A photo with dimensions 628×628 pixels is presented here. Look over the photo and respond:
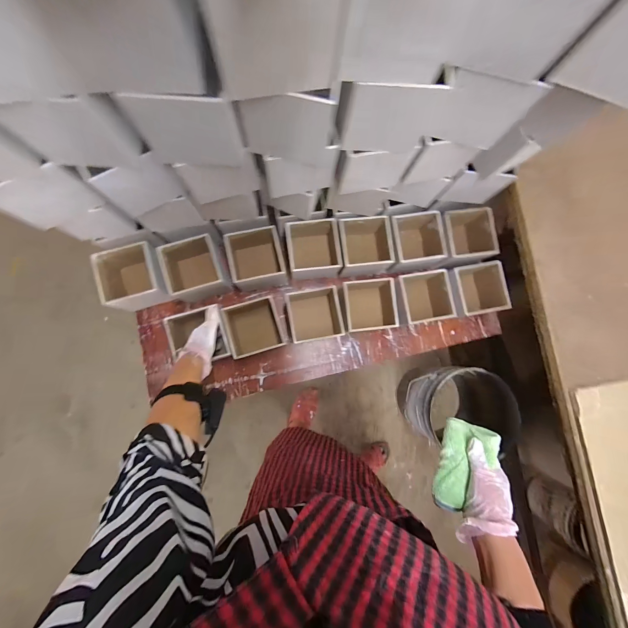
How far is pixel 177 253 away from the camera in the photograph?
617 mm

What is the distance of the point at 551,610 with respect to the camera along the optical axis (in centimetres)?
98.4

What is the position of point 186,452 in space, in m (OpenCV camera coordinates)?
(-0.160, 0.174, 0.344)

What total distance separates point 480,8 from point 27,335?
1.603 meters

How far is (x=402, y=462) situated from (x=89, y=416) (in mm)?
1375

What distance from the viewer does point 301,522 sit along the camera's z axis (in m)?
0.231

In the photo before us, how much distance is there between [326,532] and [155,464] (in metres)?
0.202

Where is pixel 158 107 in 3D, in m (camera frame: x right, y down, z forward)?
(-0.180, -0.239, 0.318)

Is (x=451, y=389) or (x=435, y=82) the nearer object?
(x=435, y=82)

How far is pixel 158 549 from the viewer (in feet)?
0.658

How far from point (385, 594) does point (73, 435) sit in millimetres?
1552

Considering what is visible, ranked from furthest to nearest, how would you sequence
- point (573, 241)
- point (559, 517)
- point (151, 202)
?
point (559, 517), point (573, 241), point (151, 202)

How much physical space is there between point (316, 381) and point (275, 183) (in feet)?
2.862

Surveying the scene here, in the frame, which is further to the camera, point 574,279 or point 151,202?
point 574,279

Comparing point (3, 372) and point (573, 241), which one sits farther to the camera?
point (3, 372)

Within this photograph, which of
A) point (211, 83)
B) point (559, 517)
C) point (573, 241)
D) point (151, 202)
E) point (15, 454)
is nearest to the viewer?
point (211, 83)

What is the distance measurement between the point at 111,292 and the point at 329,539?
2.087 feet

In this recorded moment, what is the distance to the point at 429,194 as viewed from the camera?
0.599 meters

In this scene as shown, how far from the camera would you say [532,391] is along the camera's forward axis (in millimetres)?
1071

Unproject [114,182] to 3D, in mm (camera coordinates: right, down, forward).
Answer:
(-290, -190, 399)

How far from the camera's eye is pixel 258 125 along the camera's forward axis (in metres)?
0.353

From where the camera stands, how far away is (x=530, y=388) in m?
1.073

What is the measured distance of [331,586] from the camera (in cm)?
19.4
